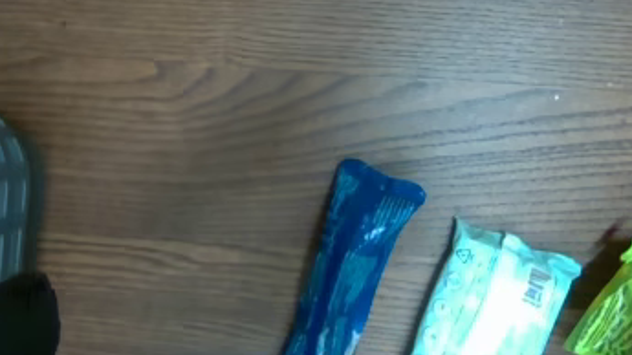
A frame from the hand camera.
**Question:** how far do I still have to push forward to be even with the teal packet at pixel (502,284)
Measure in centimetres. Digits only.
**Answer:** 21.3

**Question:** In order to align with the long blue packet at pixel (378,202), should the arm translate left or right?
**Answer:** right

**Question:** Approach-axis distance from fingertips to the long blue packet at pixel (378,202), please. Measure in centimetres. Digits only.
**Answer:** 23.8

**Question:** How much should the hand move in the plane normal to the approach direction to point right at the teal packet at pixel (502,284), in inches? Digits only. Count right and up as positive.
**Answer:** [3.5, -7.8]

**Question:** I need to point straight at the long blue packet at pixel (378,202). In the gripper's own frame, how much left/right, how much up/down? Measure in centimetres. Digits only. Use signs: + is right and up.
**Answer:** [1.0, -15.4]

